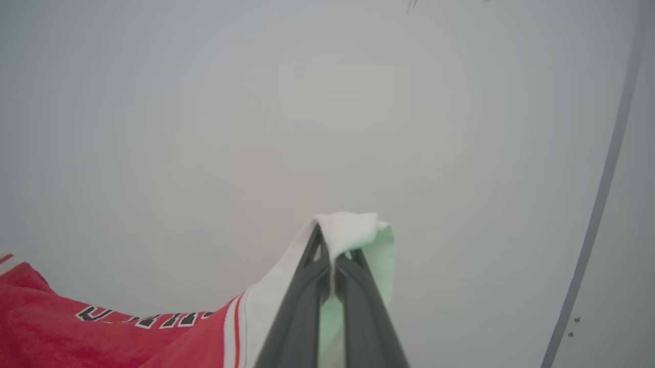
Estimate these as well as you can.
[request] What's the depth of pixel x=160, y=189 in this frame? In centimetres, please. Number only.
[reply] 49.3
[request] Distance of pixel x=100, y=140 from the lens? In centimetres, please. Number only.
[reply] 48.8
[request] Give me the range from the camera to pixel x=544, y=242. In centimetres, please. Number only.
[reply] 40.8
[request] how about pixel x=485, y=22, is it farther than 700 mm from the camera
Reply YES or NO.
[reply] NO.
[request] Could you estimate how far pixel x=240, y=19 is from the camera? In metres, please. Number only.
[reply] 0.416
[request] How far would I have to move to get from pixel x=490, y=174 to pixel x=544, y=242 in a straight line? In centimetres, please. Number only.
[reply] 14.9
